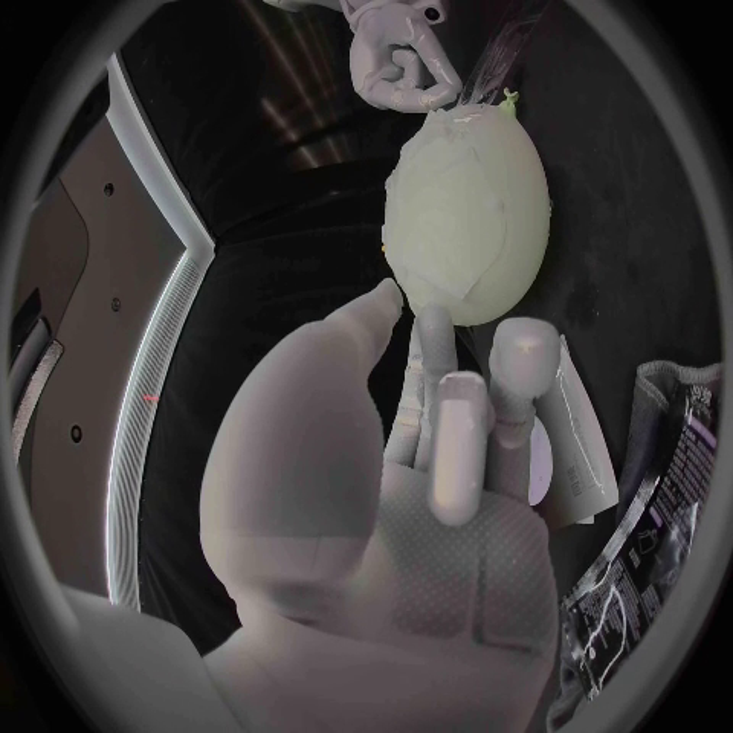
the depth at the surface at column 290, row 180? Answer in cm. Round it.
119 centimetres

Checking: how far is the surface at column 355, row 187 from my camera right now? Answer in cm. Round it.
123 centimetres

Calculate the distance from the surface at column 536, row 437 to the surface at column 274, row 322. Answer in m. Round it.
1.08 metres

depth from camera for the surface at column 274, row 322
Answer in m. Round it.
0.99 metres

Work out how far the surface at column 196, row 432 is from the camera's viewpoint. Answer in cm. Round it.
82 centimetres

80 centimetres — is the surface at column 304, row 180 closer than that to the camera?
no

